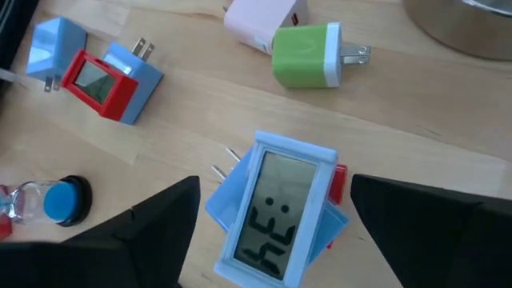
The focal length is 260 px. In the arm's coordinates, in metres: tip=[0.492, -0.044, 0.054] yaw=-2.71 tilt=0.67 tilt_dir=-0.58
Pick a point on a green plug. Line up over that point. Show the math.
Green plug: at (308, 54)
Spot straight below the gripper: (280, 187)
Gap right in the image ≈ 0.009 m
Gap up in the image ≈ 0.076 m
Image right, in the arm's axes = (cos(yaw), sin(yaw)) = (cos(-2.71), sin(-2.71)) = (-0.908, -0.418)
Image up, in the arm's axes = (-sin(yaw), cos(yaw)) = (0.418, -0.908)
Move = gap right × image right + gap up × image up = 0.009 × (-0.908, -0.418) + 0.076 × (0.418, -0.908) = (0.024, -0.073) m
Goal = tip + move = (0.492, -0.044) + (0.024, -0.073) = (0.516, -0.117) m
Distance to move = √(0.024² + (-0.073)²) = 0.077 m
Lined up before the move (within 0.02 m)? 0.077 ≥ 0.02, so no
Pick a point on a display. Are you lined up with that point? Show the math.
Display: at (280, 210)
Spot straight below the gripper: (280, 187)
Gap right in the image ≈ 0.000 m
Gap up in the image ≈ -0.009 m
Image right, in the arm's axes = (cos(yaw), sin(yaw)) = (cos(-2.71), sin(-2.71)) = (-0.908, -0.418)
Image up, in the arm's axes = (-sin(yaw), cos(yaw)) = (0.418, -0.908)
Move = gap right × image right + gap up × image up = 0.000 × (-0.908, -0.418) + (-0.009) × (0.418, -0.908) = (-0.004, 0.008) m
Goal = tip + move = (0.492, -0.044) + (-0.004, 0.008) = (0.488, -0.036) m
Distance to move = √((-0.004)² + 0.008²) = 0.009 m
Lined up (within 0.02 m)? 0.009 < 0.02, so yes
